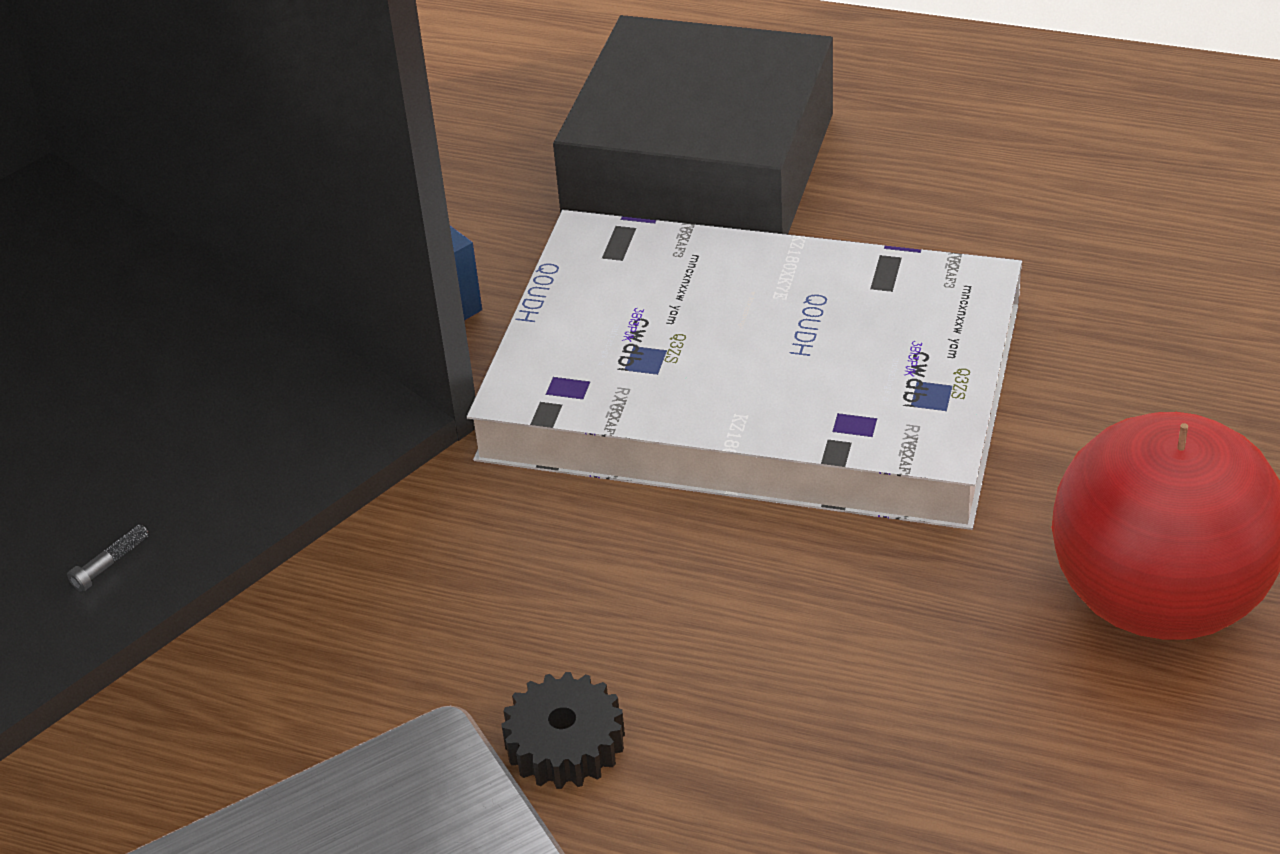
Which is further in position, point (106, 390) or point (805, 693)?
point (106, 390)

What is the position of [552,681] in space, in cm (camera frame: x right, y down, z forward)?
(-3.0, 8.9, 74.9)

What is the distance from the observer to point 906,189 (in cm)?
96.5

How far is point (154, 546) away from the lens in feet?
2.660

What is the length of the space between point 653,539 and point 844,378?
0.327ft

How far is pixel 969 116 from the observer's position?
1003 mm

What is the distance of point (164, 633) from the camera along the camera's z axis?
2.578 ft

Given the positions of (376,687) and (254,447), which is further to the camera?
(254,447)

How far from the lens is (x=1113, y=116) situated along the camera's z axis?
0.996m

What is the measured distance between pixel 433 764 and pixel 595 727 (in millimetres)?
56

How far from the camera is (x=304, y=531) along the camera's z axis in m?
0.817

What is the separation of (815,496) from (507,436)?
0.402 feet

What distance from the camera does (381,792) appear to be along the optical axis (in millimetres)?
718

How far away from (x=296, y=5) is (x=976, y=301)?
29.4 cm

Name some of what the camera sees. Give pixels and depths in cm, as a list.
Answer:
- gear [563,730]: 73.3 cm
- book [755,367]: 84.6 cm

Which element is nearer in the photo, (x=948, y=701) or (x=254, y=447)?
(x=948, y=701)

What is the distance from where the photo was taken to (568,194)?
950 millimetres

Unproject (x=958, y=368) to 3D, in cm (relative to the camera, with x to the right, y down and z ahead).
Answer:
(12.4, -2.3, 83.9)
